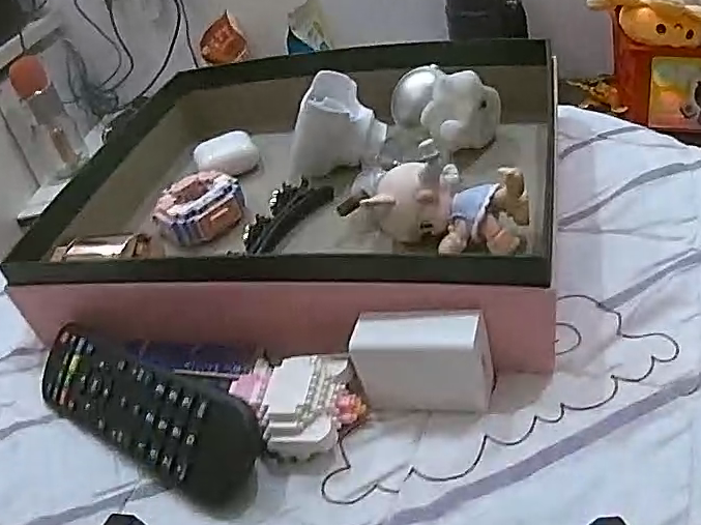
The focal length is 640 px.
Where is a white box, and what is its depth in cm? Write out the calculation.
Location: (416, 361)
Endpoints: (353, 363), (491, 361)
Size in pixels = sqrt((491 - 353)^2 + (363 - 361)^2) = 138 px
Physical size ≈ 5.2 cm
Distance from the camera = focal length * physical size / size in pixels = 640 * 5.2 / 138 = 24.1 cm
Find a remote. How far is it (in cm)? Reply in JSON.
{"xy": [186, 432], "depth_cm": 24.7}
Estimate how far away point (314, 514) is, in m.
0.234
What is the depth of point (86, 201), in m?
0.366
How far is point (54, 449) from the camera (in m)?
0.280
